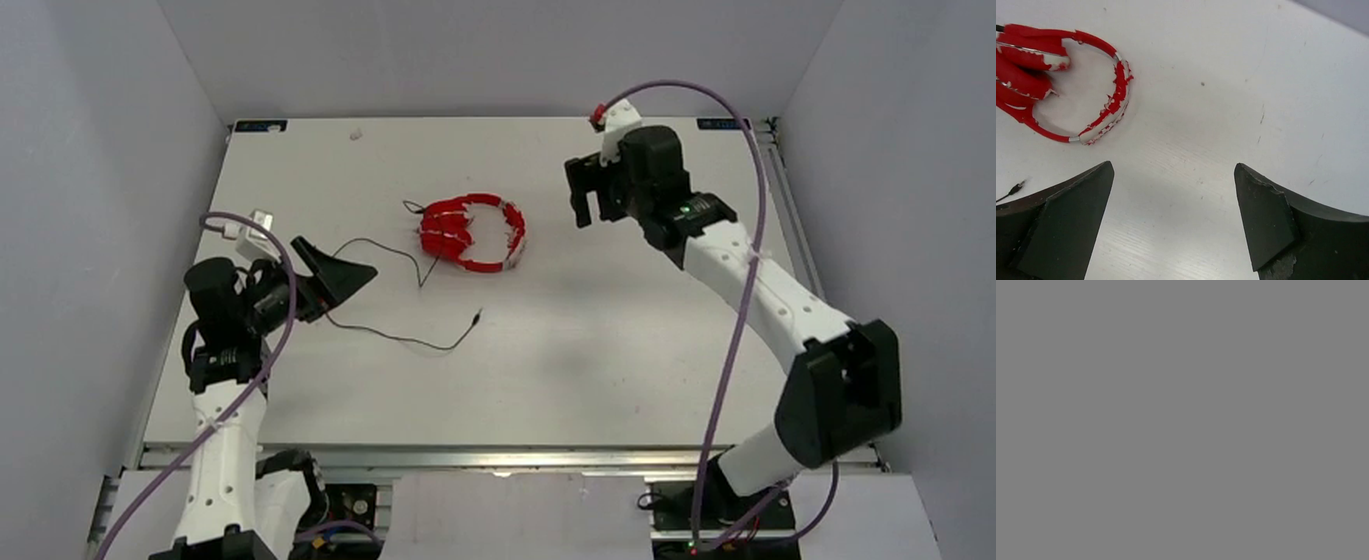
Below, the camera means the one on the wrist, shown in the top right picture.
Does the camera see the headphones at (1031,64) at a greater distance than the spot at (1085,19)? no
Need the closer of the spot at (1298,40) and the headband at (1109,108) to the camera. the headband at (1109,108)
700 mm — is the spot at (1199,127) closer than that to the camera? yes
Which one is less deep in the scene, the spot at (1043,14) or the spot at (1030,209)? the spot at (1030,209)
